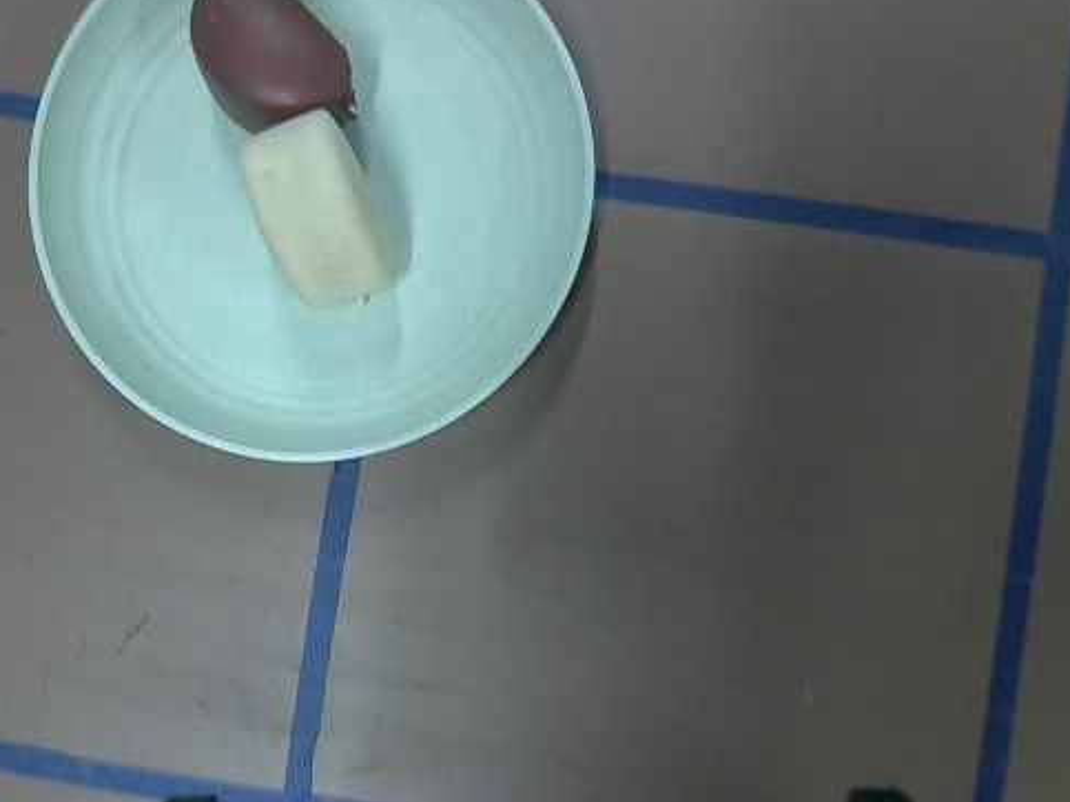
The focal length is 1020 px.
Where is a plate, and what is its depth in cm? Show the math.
Location: (472, 136)
Edges: (29, 188), (592, 188)
Apparent span = 592 - 29 = 563 px
Physical span: about 19.9 cm
Distance = focal length * physical span / apparent span = 1020 * 19.9 / 563 = 36.1 cm
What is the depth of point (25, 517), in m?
0.387
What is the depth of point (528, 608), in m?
0.373
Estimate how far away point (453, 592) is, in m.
0.375
